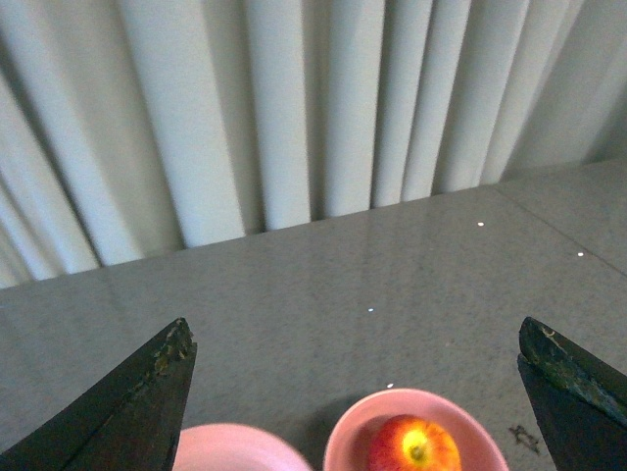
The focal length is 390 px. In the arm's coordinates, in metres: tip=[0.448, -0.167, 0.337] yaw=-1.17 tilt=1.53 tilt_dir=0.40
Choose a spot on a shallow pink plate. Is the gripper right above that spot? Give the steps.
Shallow pink plate: at (217, 446)
Where the gripper would land: below the picture
Gap right in the picture ≈ -0.087 m
Gap up in the picture ≈ 0.113 m
Picture right, in the arm's axes = (cos(yaw), sin(yaw)) = (cos(-1.17), sin(-1.17)) = (0.390, -0.921)
Picture up, in the arm's axes = (-sin(yaw), cos(yaw)) = (0.921, 0.390)
Move = gap right × picture right + gap up × picture up = -0.087 × (0.390, -0.921) + 0.113 × (0.921, 0.390) = (0.070, 0.124) m
Goal = tip + move = (0.448, -0.167) + (0.070, 0.124) = (0.518, -0.043) m
Distance to move = √(0.070² + 0.124²) = 0.142 m
Lined up (within 0.02 m)? 0.142 ≥ 0.02, so no
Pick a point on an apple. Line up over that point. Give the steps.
Apple: at (409, 444)
Where the gripper would land: below the picture
Gap right in the picture ≈ 0.066 m
Gap up in the picture ≈ 0.090 m
Picture right, in the arm's axes = (cos(yaw), sin(yaw)) = (cos(-1.17), sin(-1.17)) = (0.390, -0.921)
Picture up, in the arm's axes = (-sin(yaw), cos(yaw)) = (0.921, 0.390)
Move = gap right × picture right + gap up × picture up = 0.066 × (0.390, -0.921) + 0.090 × (0.921, 0.390) = (0.109, -0.026) m
Goal = tip + move = (0.448, -0.167) + (0.109, -0.026) = (0.557, -0.193) m
Distance to move = √(0.109² + (-0.026)²) = 0.112 m
Already lined up (within 0.02 m)? 0.112 ≥ 0.02, so no
